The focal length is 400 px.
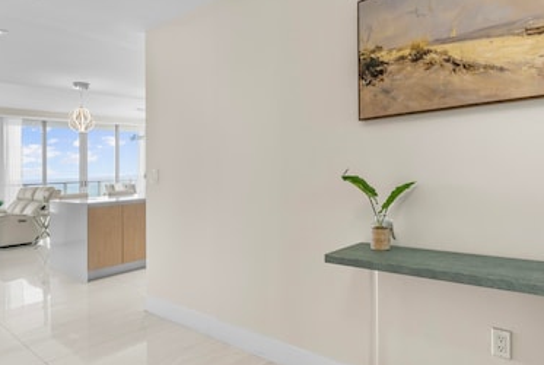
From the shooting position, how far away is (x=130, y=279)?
186 inches

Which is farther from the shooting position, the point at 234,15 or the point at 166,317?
the point at 166,317

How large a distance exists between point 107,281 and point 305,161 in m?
3.31

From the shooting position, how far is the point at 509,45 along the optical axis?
1.57 m

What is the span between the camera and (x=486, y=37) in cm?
163

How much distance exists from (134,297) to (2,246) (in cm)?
380

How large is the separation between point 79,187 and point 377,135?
380 inches

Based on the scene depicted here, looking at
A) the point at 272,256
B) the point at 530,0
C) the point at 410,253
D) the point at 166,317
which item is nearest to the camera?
the point at 530,0

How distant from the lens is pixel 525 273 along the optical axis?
4.70ft

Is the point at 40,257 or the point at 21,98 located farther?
the point at 21,98

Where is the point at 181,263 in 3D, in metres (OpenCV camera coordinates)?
(-0.73, 0.65, 3.35)

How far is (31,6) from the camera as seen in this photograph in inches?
125

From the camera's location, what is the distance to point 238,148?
2811 mm

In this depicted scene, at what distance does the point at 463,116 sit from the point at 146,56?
9.28 ft

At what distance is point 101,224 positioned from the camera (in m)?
4.71

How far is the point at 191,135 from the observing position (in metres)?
3.18

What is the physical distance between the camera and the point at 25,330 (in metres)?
3.30

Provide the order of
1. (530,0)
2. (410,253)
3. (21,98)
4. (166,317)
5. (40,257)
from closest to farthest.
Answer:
(530,0) < (410,253) < (166,317) < (40,257) < (21,98)

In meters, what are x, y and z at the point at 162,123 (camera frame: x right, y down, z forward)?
(-0.93, -0.51, 3.43)

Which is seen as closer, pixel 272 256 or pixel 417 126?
pixel 417 126

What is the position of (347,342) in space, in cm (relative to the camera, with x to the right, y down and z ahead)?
(43, 88, 228)

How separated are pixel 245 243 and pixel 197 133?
943 millimetres

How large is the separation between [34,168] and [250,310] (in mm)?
8567
